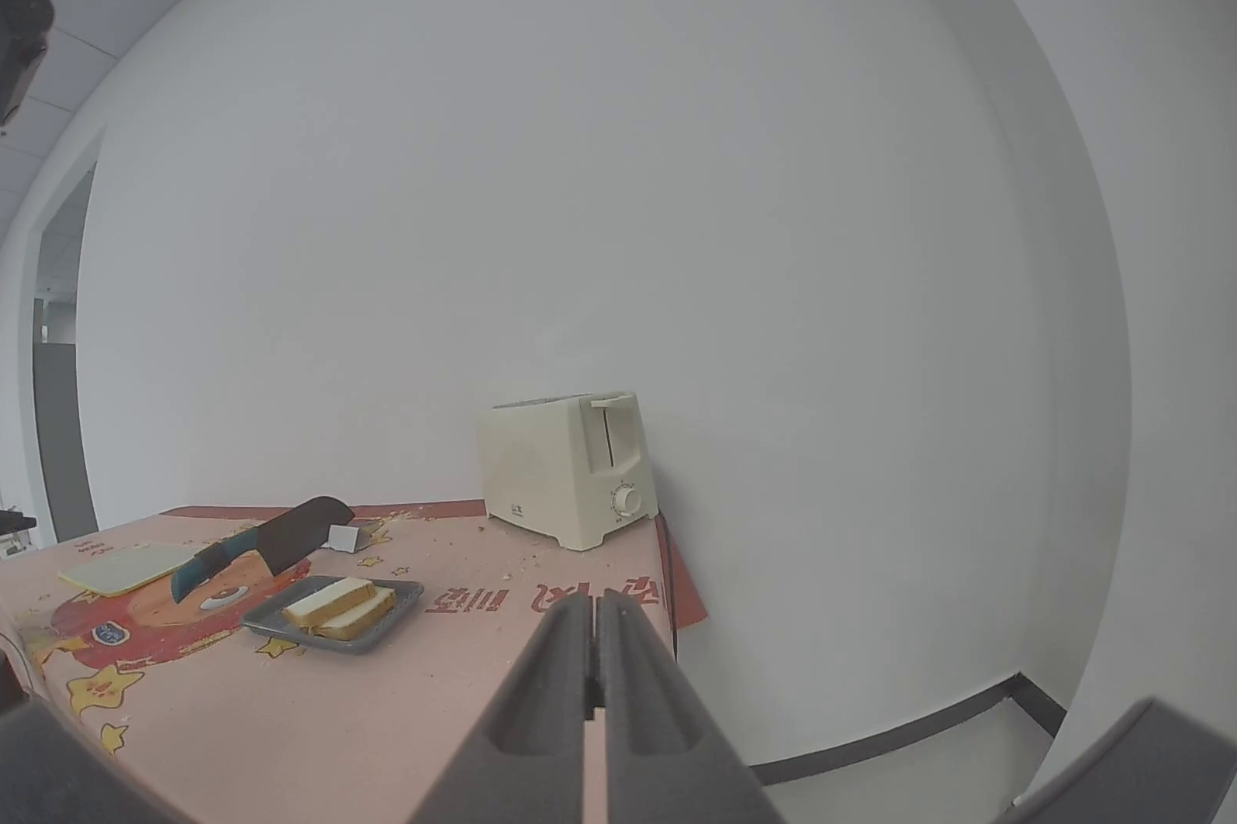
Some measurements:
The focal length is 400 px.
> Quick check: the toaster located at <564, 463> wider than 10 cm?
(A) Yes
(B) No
(A) Yes
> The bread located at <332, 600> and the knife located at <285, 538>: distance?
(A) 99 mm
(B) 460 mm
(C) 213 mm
(C) 213 mm
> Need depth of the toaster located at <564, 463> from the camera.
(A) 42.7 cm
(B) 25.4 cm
(A) 42.7 cm
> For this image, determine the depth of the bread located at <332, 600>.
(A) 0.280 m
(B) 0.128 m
(A) 0.280 m
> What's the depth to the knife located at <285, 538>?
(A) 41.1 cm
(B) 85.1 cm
(A) 41.1 cm
